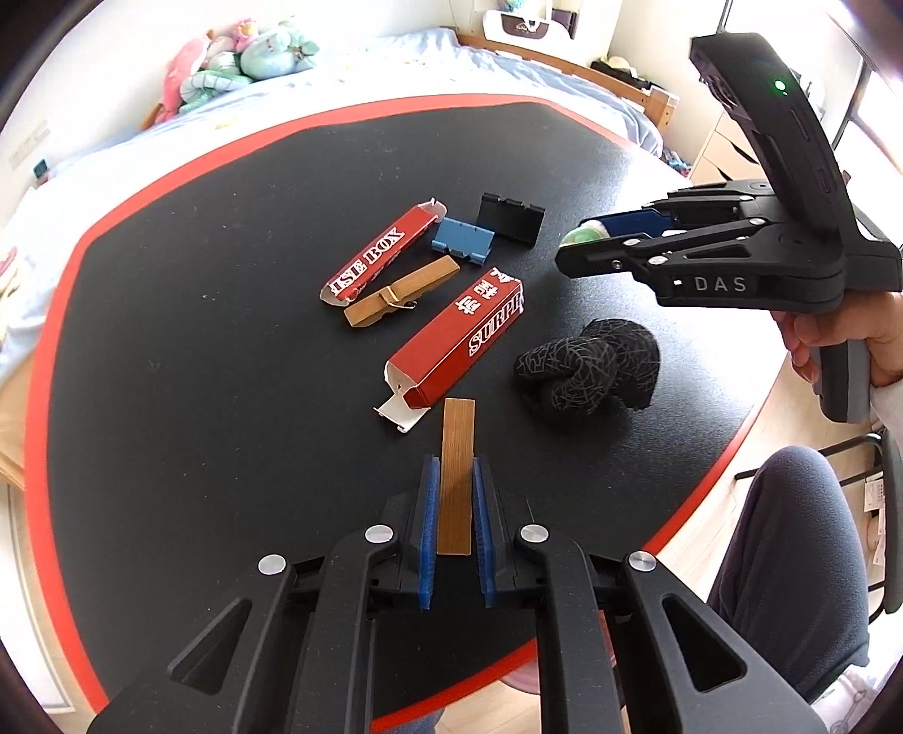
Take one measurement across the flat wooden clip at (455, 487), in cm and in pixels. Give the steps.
True size ≈ 5.9 cm
Edges: (454, 555), (457, 398)
Apparent size = √((457 − 454)² + (555 − 398)²) = 157 px
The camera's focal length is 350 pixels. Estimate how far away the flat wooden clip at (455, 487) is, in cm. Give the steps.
Depth = focal length × true size / apparent size = 350 × 5.9 / 157 = 13.2 cm
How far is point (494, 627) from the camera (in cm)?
10.5
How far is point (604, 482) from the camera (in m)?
0.135
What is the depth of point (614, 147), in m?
0.330
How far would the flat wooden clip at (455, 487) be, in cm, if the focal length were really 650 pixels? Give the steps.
Depth = focal length × true size / apparent size = 650 × 5.9 / 157 = 24.4 cm
